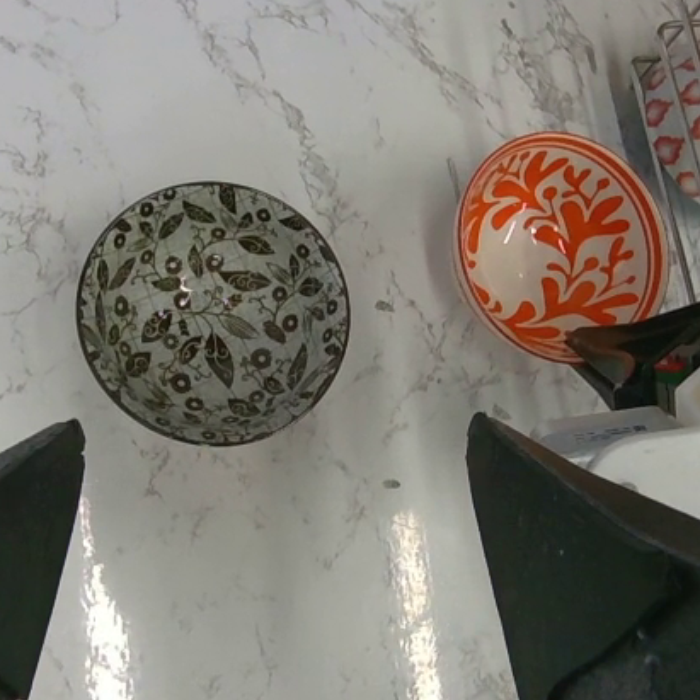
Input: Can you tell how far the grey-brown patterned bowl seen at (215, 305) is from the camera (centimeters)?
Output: 33.6 cm from the camera.
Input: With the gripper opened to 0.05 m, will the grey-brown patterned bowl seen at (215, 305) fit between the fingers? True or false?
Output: false
